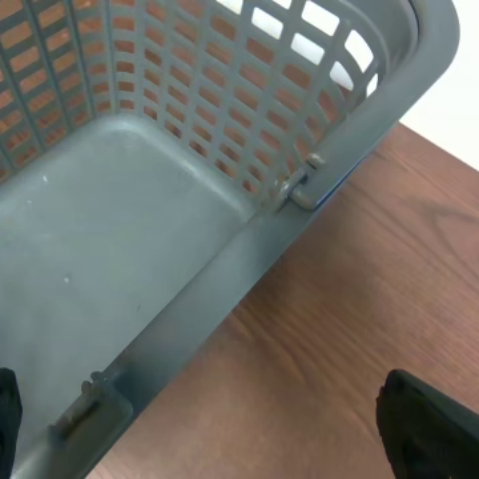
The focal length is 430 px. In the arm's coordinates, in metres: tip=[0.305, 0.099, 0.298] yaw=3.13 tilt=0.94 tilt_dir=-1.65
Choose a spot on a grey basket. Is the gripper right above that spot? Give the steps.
Grey basket: pixel (327, 160)
Spot straight below the gripper: (160, 445)
Offset right in the picture ≈ 0.053 m
Offset up in the picture ≈ 0.091 m
Picture right, in the arm's axes = (cos(yaw), sin(yaw)) = (cos(3.13), sin(3.13)) = (-1.000, 0.012)
Picture up, in the arm's axes = (-sin(yaw), cos(yaw)) = (-0.012, -1.000)
Move = offset right * picture right + offset up * picture up = 0.053 * (-1.000, 0.012) + 0.091 * (-0.012, -1.000) = (-0.054, -0.090) m
Target = tip + move = (0.305, 0.099) + (-0.054, -0.090) = (0.251, 0.009) m
Length of the move = sqrt((-0.054)^2 + (-0.090)^2) = 0.105 m
Lined up (within 0.02 m)? 0.105 >= 0.02, so no
